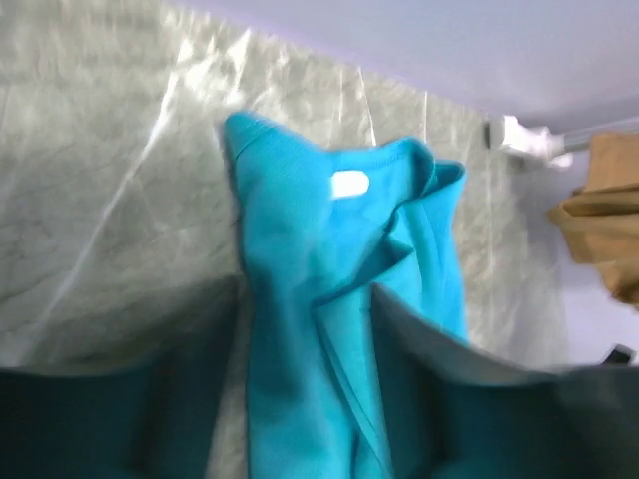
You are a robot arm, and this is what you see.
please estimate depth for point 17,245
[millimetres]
Approximately 102 mm.
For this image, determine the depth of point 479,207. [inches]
Approximately 14.9 in.
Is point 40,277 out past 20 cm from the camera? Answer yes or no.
No.
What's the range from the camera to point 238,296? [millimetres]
Approximately 155 mm.
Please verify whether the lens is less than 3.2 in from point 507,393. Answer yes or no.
Yes.
